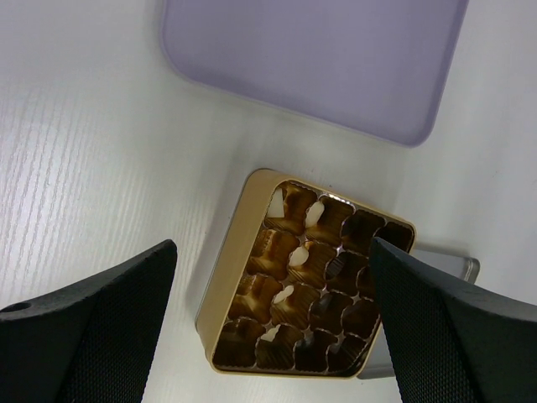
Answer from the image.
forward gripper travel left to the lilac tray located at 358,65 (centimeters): 23.8
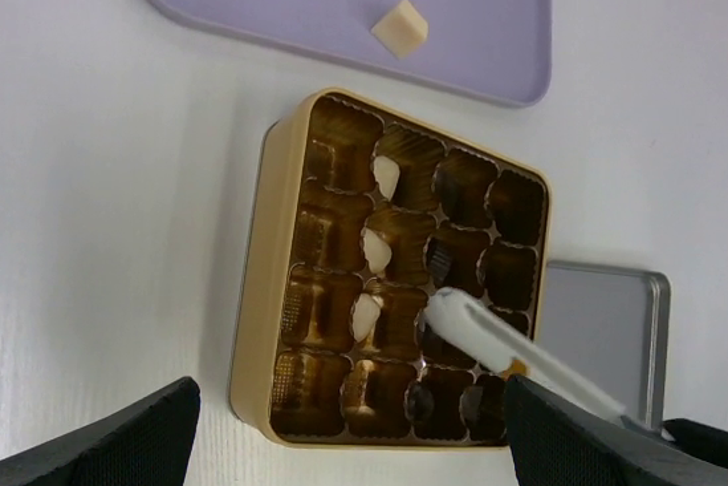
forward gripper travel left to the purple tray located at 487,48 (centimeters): 31.2
